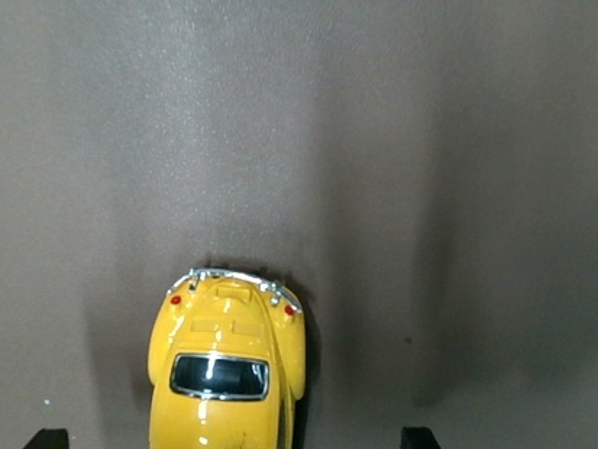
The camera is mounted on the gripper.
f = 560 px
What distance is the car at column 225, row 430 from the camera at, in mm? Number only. 141
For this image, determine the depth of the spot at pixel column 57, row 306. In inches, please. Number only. 6.8
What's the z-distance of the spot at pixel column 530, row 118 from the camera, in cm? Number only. 15.7
